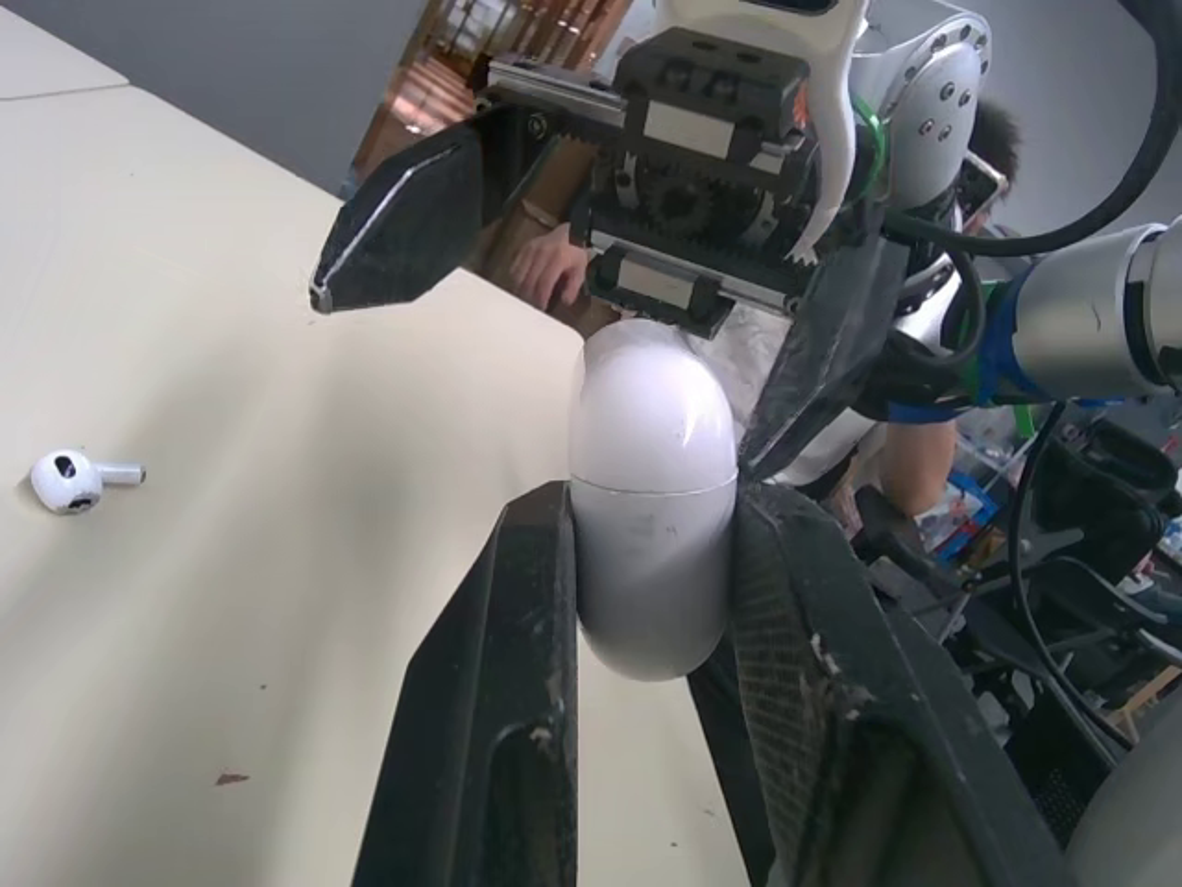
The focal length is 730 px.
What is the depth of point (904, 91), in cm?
21.0
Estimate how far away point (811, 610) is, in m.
0.066
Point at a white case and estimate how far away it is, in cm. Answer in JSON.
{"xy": [647, 499], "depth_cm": 8.3}
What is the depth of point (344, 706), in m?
0.212
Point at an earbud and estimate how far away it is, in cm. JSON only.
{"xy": [69, 481], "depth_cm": 20.9}
